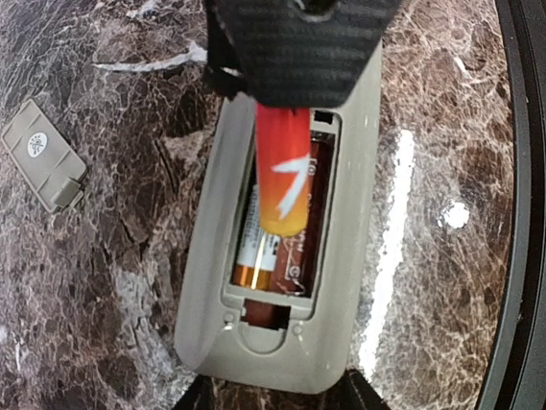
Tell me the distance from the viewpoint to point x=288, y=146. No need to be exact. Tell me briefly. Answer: Estimated at 56 millimeters.
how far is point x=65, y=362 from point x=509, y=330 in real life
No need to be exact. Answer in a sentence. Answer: They're about 166 millimeters apart.
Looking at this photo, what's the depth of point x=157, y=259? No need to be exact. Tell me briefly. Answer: Maybe 104 millimeters.
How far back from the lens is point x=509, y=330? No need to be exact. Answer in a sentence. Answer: I'd estimate 95 millimeters.
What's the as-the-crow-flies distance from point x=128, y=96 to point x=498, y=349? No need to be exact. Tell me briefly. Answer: Straight line: 171 millimeters.
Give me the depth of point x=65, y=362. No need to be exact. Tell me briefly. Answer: 96 millimeters, roughly.
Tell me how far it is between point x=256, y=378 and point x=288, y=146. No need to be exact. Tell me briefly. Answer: About 60 millimeters, straight-line.
